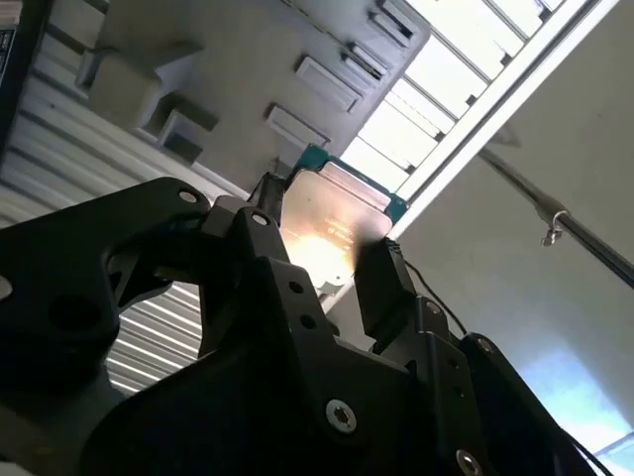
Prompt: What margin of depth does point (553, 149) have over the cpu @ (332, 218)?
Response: 109 cm

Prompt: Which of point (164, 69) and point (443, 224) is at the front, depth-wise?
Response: point (164, 69)

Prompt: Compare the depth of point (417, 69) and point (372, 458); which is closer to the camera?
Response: point (372, 458)

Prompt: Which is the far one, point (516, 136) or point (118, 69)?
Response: point (516, 136)

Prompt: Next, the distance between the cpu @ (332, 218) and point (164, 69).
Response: 16 cm

